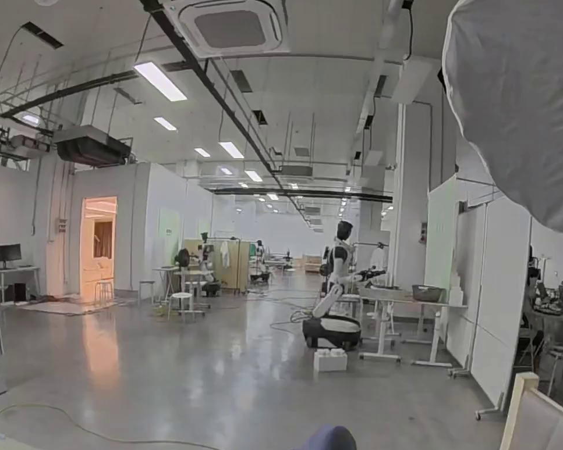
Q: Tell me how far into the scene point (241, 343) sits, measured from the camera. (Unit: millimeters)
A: Point (241, 343) sits about 3901 mm away.
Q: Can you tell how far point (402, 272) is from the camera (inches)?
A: Roughly 198.4 in from the viewpoint.
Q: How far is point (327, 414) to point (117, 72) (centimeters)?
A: It's about 540.2 cm.
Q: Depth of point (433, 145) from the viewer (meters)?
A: That's 5.317 m.
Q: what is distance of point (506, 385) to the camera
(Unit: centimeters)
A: Roughly 182.1 cm from the viewpoint.
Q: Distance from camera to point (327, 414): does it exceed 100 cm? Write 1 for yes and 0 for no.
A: 1
